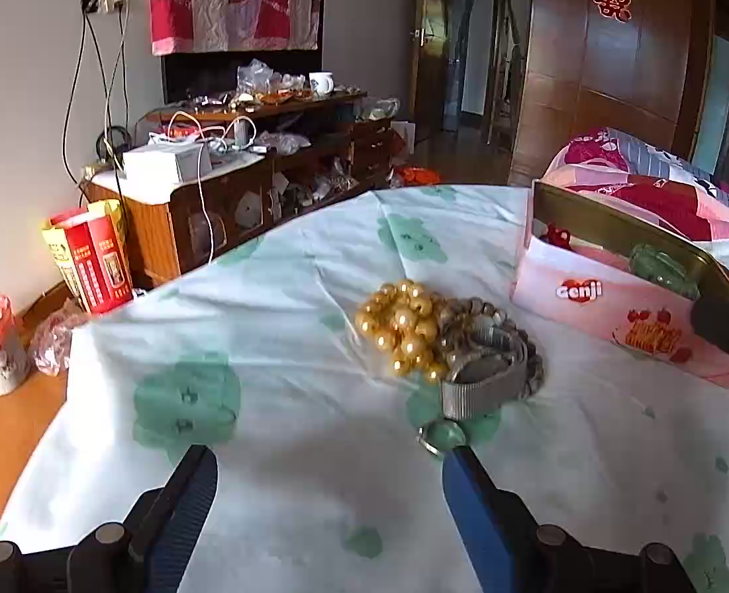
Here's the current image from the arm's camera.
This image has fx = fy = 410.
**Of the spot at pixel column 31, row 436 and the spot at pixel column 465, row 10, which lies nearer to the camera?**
spot at pixel column 31, row 436

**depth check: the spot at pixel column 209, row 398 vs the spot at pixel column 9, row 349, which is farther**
spot at pixel column 9, row 349

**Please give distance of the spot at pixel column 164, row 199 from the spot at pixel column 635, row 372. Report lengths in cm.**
105.7

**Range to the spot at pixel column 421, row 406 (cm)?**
17.6

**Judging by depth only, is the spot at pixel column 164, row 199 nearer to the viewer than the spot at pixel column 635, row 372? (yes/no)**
no

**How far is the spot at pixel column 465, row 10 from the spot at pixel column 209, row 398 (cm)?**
441.8

